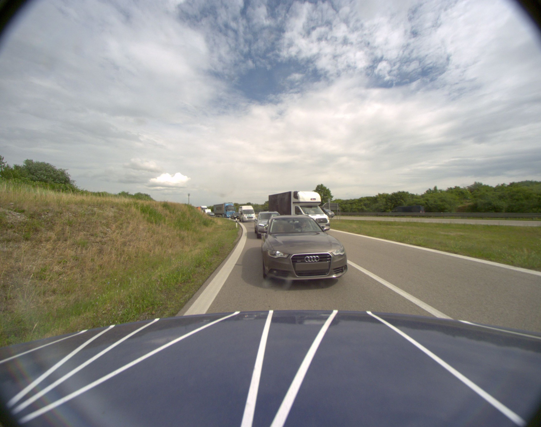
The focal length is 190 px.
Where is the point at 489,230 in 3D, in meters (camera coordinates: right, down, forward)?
(18.06, 1.26, 15.76)

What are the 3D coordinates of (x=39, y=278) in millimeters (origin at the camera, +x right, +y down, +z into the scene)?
(-5688, 1528, 4660)

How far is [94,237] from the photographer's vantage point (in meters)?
7.25

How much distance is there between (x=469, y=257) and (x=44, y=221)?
14183mm

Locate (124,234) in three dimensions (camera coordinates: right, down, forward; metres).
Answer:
(-6.79, 0.89, 8.75)

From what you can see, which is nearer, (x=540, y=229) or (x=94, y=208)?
(x=94, y=208)

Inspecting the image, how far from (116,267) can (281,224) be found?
19.6 ft

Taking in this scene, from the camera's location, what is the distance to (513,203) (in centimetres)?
3653

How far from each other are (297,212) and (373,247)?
297 inches

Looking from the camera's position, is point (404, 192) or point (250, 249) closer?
point (250, 249)

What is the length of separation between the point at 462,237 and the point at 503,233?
555 centimetres

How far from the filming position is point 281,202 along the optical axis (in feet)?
53.1

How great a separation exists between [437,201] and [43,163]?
97.3 meters

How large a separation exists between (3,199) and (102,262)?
3.97 meters

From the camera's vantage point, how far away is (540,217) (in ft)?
58.2

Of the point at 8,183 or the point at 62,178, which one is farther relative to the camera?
the point at 62,178

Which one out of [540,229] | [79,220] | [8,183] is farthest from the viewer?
[8,183]

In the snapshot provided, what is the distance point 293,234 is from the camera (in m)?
6.03

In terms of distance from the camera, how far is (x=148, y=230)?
10.4m

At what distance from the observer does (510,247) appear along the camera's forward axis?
1033 cm

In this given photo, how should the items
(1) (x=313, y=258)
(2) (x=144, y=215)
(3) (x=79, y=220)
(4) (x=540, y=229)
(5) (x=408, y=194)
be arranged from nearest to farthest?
(1) (x=313, y=258), (3) (x=79, y=220), (2) (x=144, y=215), (4) (x=540, y=229), (5) (x=408, y=194)

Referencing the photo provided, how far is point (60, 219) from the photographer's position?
7009 millimetres

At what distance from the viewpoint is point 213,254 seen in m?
7.73
